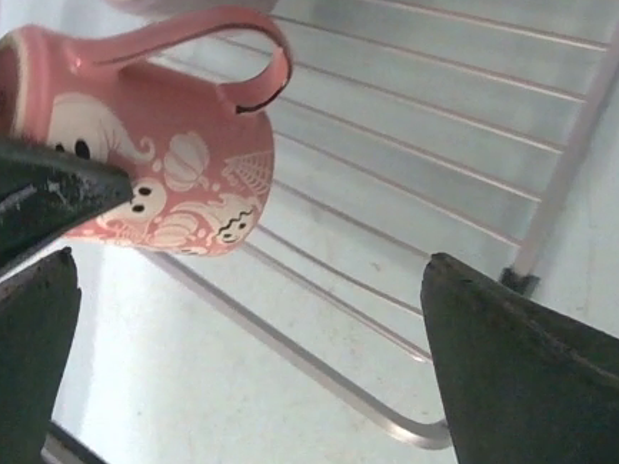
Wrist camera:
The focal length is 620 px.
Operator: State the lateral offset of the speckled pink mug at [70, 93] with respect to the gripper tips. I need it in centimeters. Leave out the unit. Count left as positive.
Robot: 6.7
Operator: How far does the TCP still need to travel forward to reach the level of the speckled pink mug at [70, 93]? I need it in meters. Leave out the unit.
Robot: 0.092
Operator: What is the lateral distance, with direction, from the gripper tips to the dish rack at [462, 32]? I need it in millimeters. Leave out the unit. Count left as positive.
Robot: -120
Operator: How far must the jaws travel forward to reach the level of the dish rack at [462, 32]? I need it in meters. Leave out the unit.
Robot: 0.211
